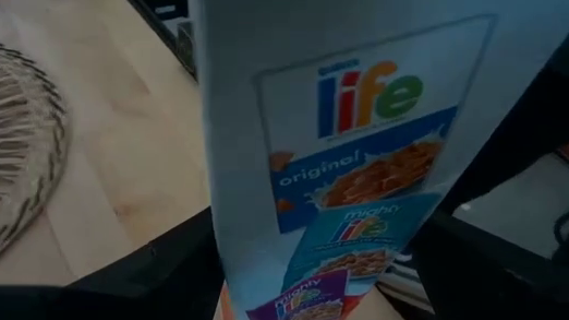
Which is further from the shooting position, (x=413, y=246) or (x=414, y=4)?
(x=413, y=246)

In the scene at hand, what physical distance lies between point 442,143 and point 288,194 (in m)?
0.032

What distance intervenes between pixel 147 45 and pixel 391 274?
1.350ft

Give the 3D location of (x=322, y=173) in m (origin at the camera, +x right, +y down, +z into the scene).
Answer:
(0.007, 0.002, 0.067)

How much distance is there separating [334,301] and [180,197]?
0.250 metres

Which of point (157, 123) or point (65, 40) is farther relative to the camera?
point (65, 40)

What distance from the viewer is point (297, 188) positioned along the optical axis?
0.068 metres

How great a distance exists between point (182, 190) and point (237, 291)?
0.262 meters

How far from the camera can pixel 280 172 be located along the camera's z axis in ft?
0.210

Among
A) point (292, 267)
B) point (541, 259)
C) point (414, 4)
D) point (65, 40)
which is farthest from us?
point (65, 40)

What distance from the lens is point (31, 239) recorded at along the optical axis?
0.286 m

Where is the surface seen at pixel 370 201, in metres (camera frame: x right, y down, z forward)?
(0.019, 0.009, 0.077)

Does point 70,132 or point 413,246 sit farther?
point 70,132

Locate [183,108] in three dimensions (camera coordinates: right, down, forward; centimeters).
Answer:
(-11.6, -5.9, 40.9)

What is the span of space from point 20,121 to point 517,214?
1.640 m

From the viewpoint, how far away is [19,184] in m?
0.312

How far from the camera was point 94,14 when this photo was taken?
1.633 feet

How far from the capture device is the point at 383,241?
0.092m

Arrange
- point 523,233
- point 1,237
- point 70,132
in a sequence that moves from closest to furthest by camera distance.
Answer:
point 1,237, point 70,132, point 523,233

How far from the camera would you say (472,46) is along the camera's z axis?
0.053m

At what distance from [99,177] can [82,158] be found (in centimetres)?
3.0

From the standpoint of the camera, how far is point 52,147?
1.124 feet

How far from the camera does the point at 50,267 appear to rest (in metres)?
0.275
